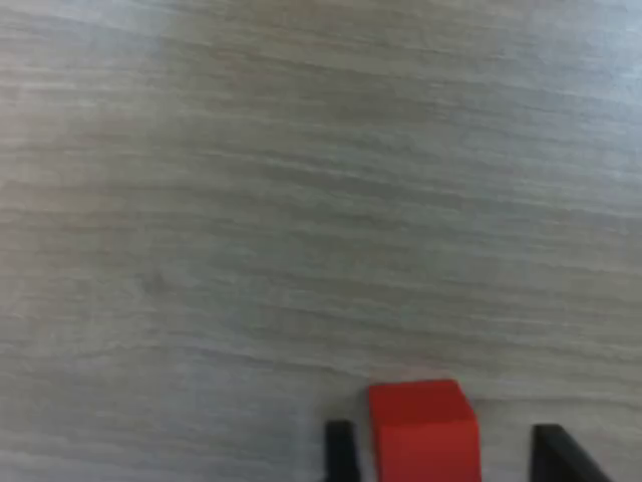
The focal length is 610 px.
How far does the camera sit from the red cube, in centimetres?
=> around 15.0 cm
